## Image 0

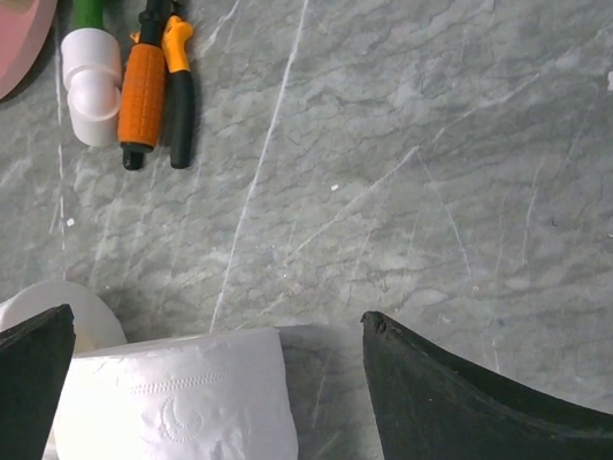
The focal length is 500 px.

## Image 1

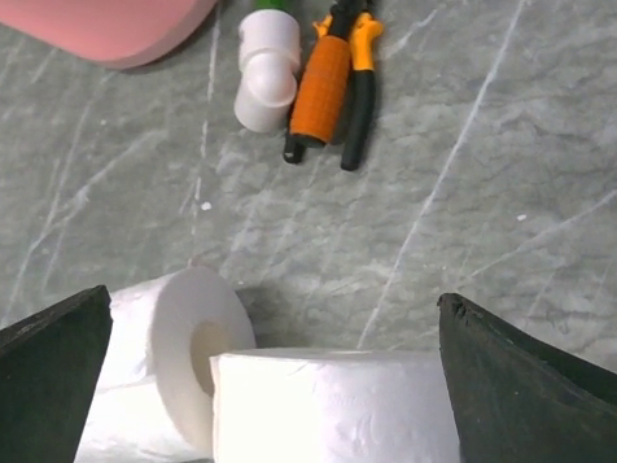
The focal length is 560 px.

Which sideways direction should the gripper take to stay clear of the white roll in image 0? Right
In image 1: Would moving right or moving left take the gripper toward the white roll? Left
